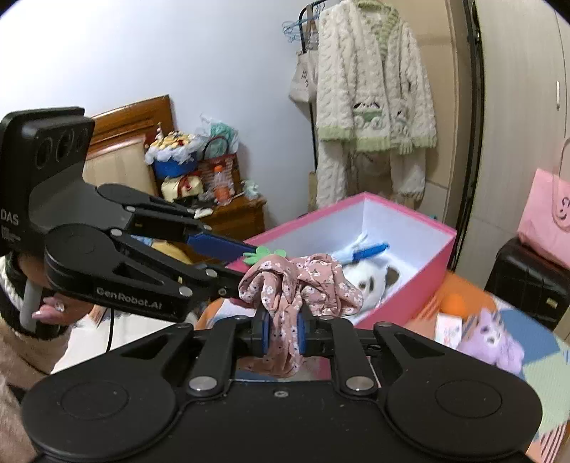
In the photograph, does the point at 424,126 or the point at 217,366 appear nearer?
the point at 217,366

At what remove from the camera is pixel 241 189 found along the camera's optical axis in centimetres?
121.1

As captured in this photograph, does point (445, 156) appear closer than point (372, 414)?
No

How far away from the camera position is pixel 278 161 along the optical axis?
151.8 centimetres

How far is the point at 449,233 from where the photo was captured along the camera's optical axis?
36.0 cm

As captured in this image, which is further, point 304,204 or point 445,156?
point 304,204

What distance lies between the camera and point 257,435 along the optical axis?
0.135 feet

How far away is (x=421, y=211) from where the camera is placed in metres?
1.254

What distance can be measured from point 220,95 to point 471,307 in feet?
4.495

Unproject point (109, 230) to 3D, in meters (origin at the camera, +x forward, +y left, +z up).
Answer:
(0.127, 0.095, 0.010)

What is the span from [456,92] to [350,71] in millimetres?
512

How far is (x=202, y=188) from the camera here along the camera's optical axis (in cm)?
119.1

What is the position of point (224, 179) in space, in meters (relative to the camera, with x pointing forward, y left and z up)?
(1.122, 0.242, 0.301)

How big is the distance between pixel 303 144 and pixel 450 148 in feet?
2.819

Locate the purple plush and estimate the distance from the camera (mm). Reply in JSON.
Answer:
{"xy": [493, 344], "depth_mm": 250}

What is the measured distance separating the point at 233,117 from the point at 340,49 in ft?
2.374

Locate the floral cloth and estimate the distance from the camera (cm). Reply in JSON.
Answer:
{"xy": [296, 281], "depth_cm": 14.6}

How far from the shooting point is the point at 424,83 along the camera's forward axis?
821 mm

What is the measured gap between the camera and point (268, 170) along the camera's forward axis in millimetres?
1516
